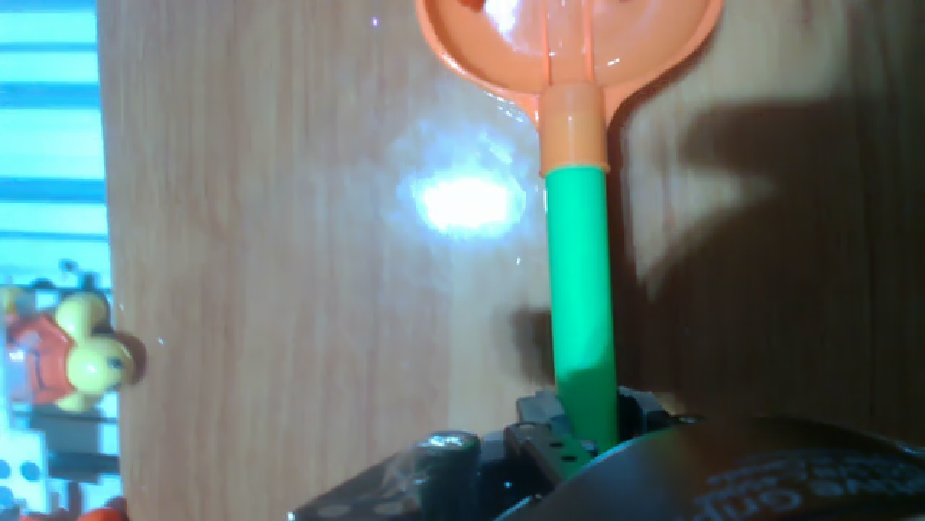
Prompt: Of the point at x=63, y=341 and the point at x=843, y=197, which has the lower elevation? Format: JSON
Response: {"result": "point at x=843, y=197"}

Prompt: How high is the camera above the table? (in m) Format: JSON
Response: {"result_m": 0.283}

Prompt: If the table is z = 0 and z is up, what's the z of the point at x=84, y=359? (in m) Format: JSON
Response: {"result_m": 0.022}

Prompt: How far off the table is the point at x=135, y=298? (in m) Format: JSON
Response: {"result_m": 0.000}

